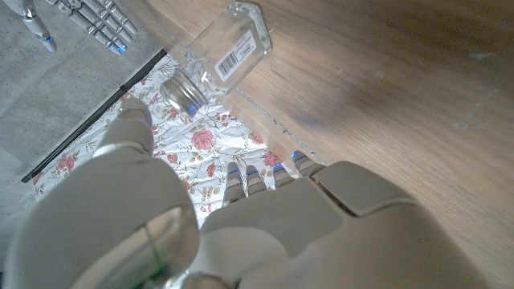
In camera coordinates, the salt shaker seen at (230, 46) has a depth of 13 cm.
Along its longest axis, the salt shaker seen at (230, 46) measures 9 cm.
